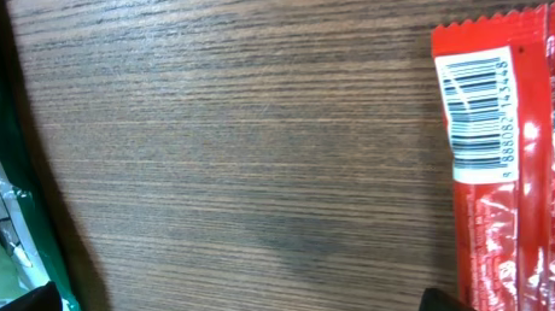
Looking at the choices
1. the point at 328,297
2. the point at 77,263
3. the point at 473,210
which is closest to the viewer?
the point at 473,210

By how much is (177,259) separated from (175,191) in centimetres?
3.1

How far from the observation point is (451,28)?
9.9cm

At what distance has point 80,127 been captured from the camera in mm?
142

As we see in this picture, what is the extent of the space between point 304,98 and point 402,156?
33mm

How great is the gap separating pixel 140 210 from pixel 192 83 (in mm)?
57

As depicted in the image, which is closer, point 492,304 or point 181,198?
point 492,304

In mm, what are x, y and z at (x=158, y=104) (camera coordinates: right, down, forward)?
(-41, -18, 131)

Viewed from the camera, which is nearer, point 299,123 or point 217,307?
point 299,123

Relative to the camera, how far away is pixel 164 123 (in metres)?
0.13

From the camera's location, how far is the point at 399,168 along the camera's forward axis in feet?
0.39

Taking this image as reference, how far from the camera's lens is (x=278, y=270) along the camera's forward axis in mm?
143

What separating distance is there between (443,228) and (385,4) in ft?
0.22

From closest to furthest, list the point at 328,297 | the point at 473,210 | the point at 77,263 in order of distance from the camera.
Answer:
the point at 473,210
the point at 328,297
the point at 77,263

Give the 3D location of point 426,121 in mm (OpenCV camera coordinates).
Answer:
(41, -9, 113)

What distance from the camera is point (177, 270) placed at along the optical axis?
0.15 m

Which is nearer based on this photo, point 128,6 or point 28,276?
point 128,6

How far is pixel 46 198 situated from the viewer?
0.16m

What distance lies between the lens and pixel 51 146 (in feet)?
0.49

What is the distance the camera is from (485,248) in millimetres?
110

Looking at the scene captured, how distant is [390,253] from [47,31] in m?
0.14

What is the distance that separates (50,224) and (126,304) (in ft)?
0.16

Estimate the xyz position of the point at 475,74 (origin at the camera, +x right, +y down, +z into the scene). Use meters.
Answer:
(0.047, -0.020, 0.099)
